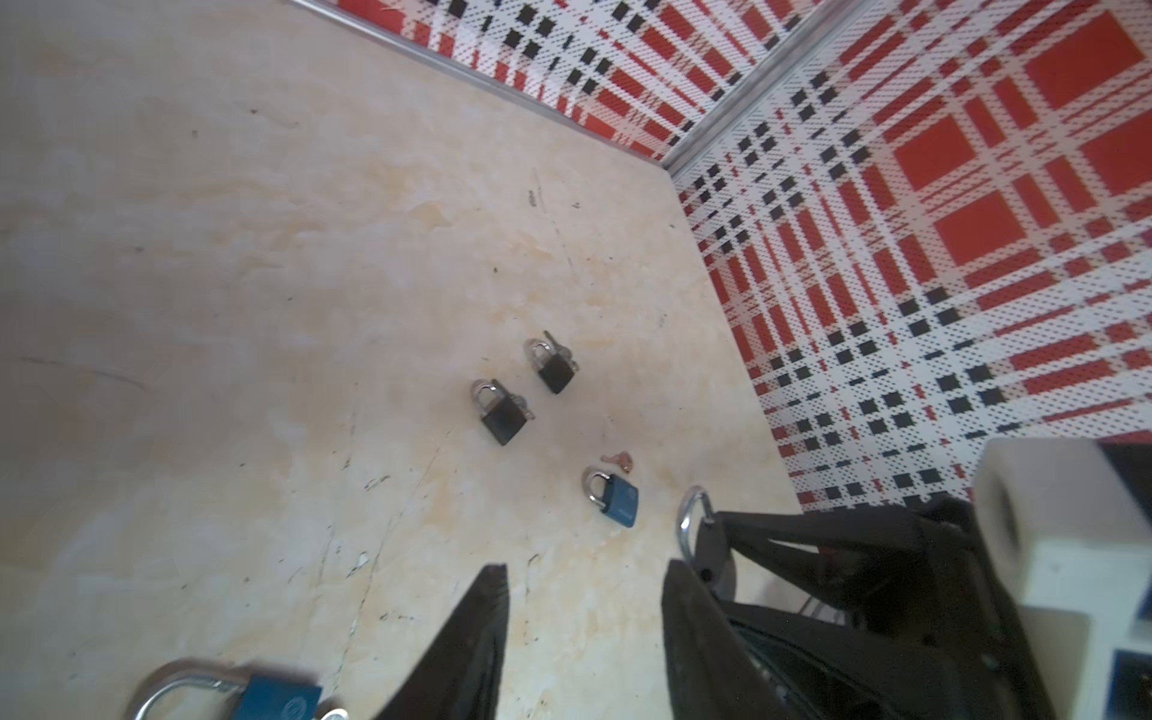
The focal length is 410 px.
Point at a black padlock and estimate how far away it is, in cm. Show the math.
Position in the image: (506, 413)
Endpoints: (478, 379), (518, 430)
Apparent span = sqrt((518 - 478)^2 + (430 - 379)^2) = 65 px
True span: about 5.3 cm
Depth = focal length * true span / apparent span = 410 * 5.3 / 65 = 33.4 cm
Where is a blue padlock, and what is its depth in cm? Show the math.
Position in the image: (618, 503)
Endpoints: (583, 478), (636, 510)
Apparent span = sqrt((636 - 583)^2 + (510 - 478)^2) = 62 px
True span: about 6.1 cm
Depth = focal length * true span / apparent span = 410 * 6.1 / 62 = 40.3 cm
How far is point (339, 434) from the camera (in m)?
0.274
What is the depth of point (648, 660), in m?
0.362
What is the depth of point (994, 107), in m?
0.516
